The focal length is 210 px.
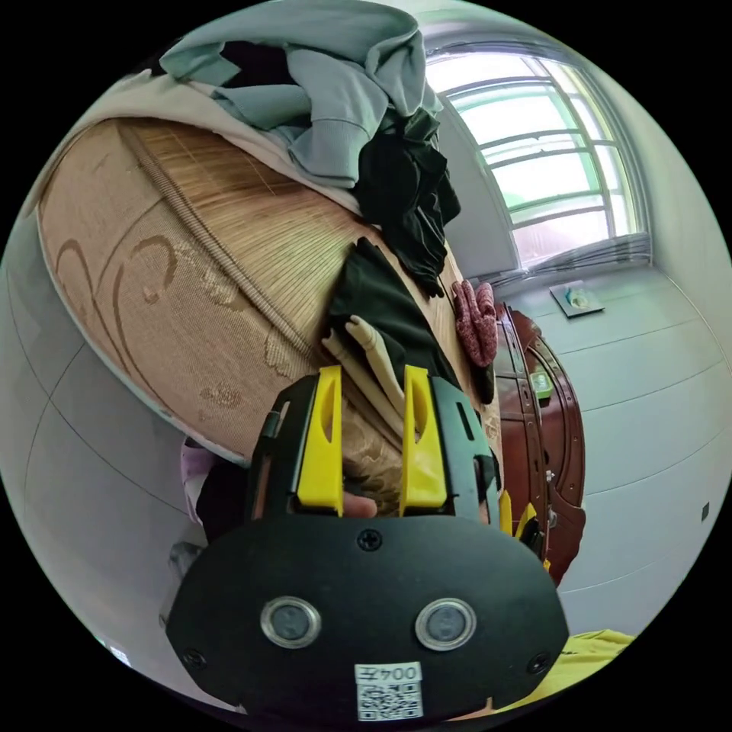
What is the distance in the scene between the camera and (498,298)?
238.6 cm

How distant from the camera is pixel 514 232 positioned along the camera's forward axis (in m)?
1.83

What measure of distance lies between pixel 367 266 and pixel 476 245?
2.45 metres

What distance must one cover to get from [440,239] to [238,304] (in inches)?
24.94

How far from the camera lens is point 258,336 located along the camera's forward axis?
16.3 cm

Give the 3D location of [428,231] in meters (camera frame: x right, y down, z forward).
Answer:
(0.165, -0.392, 0.512)

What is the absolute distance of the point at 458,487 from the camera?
0.06 meters

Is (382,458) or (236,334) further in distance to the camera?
(382,458)

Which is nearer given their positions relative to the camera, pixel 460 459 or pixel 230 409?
pixel 460 459

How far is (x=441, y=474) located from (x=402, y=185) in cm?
48.4

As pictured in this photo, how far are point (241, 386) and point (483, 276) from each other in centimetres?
284.9

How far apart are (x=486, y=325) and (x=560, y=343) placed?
4.823 ft

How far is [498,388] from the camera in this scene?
1.35 m

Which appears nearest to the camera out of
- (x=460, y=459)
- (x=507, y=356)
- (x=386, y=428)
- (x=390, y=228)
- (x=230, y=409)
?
(x=460, y=459)

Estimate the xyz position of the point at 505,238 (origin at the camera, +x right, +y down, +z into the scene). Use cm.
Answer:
(153.5, -150.3, 184.2)

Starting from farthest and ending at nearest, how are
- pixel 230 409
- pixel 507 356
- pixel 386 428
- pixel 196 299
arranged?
pixel 507 356, pixel 386 428, pixel 230 409, pixel 196 299

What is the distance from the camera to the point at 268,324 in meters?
0.17

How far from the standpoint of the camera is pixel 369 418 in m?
0.26

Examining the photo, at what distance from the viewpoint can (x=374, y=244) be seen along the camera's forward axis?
1.285 feet

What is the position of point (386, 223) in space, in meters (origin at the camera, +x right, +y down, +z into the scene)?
(0.038, -0.325, 0.405)

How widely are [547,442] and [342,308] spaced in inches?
60.11

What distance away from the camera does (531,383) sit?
1307mm
